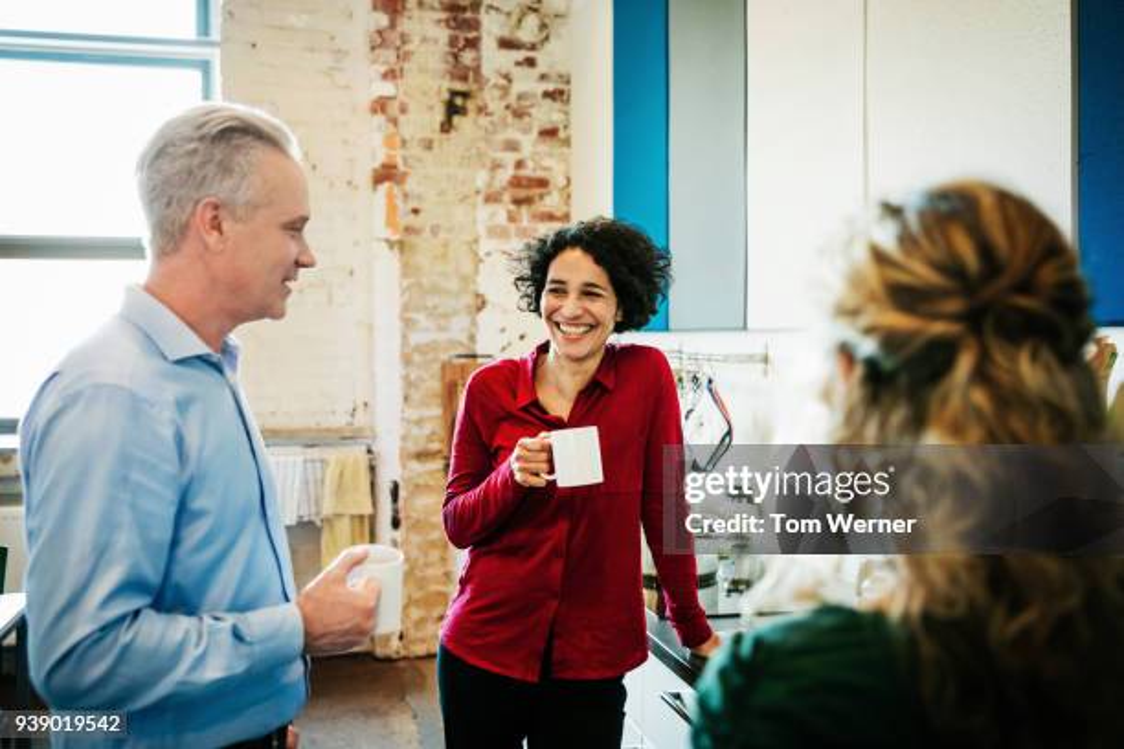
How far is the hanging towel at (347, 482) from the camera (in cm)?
378.3
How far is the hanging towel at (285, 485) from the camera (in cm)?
375.2
